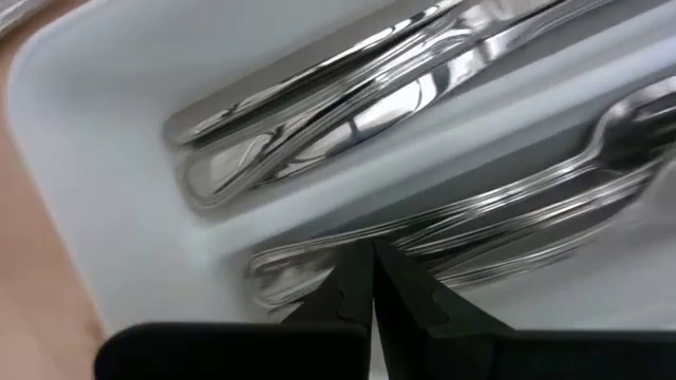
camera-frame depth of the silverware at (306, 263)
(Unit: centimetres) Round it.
12 centimetres
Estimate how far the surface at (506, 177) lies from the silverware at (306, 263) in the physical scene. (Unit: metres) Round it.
0.07 metres
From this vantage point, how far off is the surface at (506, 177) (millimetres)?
111 millimetres
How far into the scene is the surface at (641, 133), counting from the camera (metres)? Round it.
0.11 metres
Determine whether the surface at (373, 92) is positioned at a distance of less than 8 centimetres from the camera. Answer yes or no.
no
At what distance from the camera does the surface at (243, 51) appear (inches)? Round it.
4 inches
